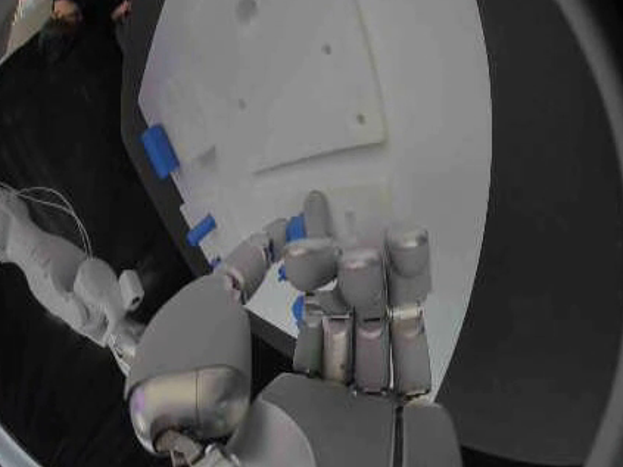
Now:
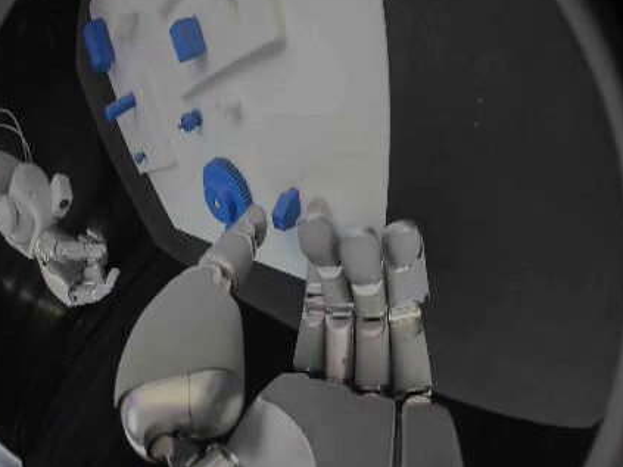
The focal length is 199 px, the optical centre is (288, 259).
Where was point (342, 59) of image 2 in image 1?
[439, 281]
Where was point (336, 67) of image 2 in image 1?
[434, 285]
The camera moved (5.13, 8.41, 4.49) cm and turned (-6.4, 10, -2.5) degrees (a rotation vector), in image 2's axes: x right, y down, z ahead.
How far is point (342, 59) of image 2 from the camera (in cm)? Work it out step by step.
In image 1: (439, 281)
Lens distortion: too large to triangulate
Estimated depth ≈ 7.9 cm
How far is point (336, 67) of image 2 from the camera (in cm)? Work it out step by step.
In image 1: (434, 285)
Lens distortion: too large to triangulate
Estimated depth ≈ 8.3 cm
